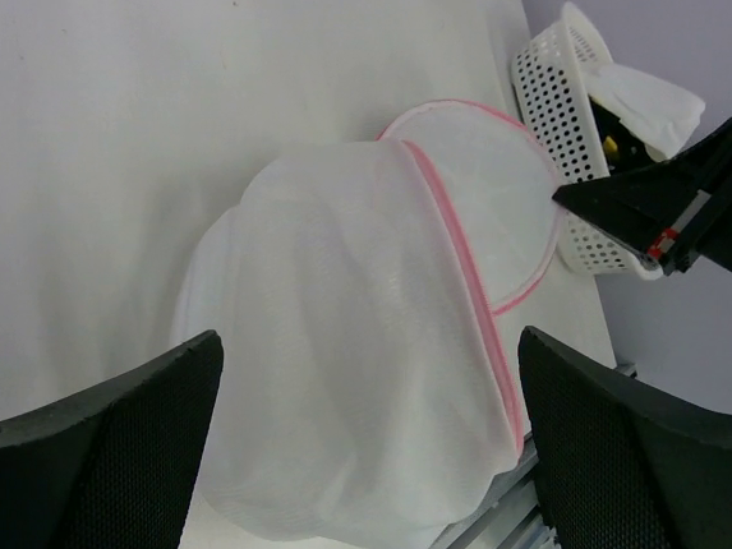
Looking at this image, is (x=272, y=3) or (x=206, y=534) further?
(x=272, y=3)

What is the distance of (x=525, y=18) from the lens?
2.447ft

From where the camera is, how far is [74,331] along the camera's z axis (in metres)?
0.20

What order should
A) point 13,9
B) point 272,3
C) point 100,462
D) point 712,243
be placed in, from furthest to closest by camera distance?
point 272,3, point 712,243, point 13,9, point 100,462

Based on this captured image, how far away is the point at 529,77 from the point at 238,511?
22.98 inches

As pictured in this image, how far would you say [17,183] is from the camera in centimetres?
20.0

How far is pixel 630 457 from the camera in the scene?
8.3 centimetres

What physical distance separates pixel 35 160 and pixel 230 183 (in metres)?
0.10

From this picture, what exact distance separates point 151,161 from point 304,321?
0.386ft

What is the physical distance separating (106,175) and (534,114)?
522 mm

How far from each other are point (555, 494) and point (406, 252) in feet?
0.34

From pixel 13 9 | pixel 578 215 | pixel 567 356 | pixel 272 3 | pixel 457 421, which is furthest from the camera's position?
pixel 578 215

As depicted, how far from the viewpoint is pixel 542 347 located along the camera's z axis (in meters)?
0.13

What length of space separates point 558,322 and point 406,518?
443 millimetres

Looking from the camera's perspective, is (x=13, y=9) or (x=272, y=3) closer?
(x=13, y=9)

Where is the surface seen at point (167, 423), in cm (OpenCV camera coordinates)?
(-4.4, 3.3, 11.0)

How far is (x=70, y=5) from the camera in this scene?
233 mm

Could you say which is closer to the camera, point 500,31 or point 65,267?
point 65,267

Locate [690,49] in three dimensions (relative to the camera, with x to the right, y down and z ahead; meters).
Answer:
(0.449, -0.312, 0.682)

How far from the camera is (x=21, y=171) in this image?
0.664 feet

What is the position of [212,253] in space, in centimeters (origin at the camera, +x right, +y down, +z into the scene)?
(-7.2, -1.0, 23.6)

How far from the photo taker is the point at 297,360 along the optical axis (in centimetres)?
20.2

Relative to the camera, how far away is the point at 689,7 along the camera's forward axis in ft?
2.23
